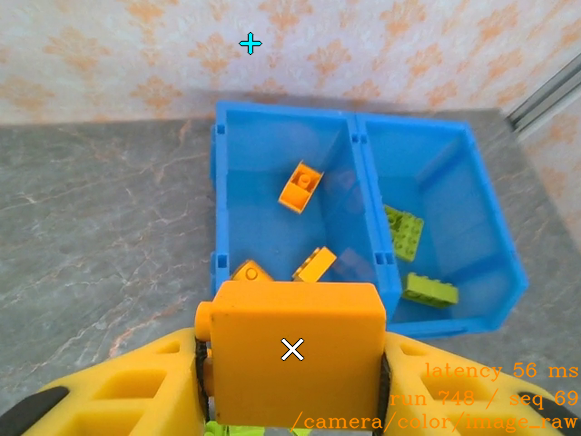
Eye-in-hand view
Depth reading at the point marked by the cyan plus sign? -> approximately 15.9 inches
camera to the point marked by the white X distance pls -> approximately 3.0 inches
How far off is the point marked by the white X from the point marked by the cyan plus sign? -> approximately 15.8 inches
